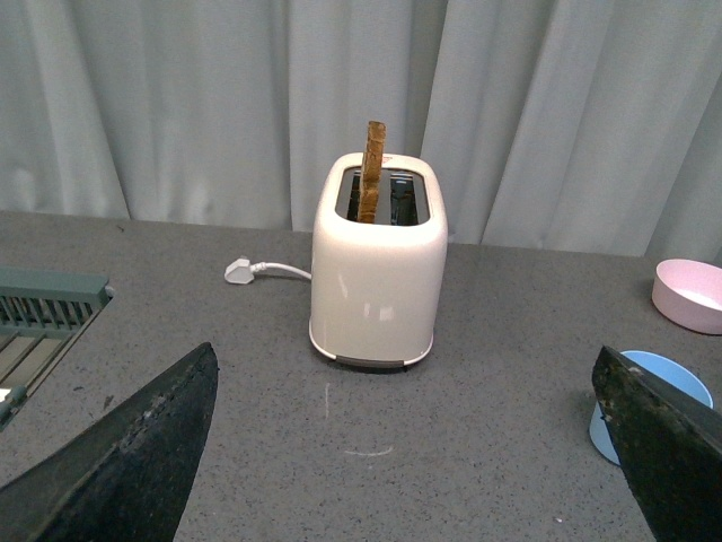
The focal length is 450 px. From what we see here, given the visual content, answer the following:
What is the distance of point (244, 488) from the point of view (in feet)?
1.18

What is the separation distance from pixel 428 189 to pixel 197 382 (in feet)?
1.35

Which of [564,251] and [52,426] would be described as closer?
[52,426]

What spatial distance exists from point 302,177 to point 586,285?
17.41 inches

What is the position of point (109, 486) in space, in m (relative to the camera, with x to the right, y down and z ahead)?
(-0.036, 0.030, 0.064)

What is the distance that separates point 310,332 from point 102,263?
13.49 inches

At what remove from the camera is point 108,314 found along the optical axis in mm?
532

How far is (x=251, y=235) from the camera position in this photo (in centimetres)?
70.6

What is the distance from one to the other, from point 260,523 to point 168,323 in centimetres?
27.1

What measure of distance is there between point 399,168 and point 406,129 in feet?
0.47

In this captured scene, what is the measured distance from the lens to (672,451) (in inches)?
2.98

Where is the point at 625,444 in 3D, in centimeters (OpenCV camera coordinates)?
(5.2, 3.3, 8.7)

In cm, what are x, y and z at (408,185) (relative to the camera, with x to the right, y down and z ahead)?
(5.5, -10.5, 51.4)

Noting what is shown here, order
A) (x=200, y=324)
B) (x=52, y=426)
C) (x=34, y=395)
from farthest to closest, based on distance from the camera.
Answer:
(x=200, y=324) → (x=34, y=395) → (x=52, y=426)

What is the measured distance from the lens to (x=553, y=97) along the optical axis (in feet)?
1.89

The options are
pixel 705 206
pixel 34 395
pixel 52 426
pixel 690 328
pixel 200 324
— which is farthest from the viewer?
pixel 705 206

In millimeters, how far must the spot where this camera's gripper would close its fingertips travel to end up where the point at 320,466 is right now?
316

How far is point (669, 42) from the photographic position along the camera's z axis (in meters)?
0.55

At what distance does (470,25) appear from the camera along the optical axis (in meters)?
0.54

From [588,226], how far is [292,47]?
1.647ft

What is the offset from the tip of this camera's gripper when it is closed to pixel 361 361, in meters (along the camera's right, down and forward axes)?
(-0.009, 0.067, 0.358)

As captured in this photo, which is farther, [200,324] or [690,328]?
[690,328]

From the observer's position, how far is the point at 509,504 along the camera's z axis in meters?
0.36

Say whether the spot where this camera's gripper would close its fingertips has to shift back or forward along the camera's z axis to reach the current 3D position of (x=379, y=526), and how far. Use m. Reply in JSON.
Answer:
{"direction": "forward", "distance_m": 0.240}

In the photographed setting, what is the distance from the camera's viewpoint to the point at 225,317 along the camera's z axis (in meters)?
0.54

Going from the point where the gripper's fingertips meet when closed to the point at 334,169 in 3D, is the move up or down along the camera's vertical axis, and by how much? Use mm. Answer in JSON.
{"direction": "up", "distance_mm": 137}

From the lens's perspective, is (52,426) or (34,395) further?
(34,395)
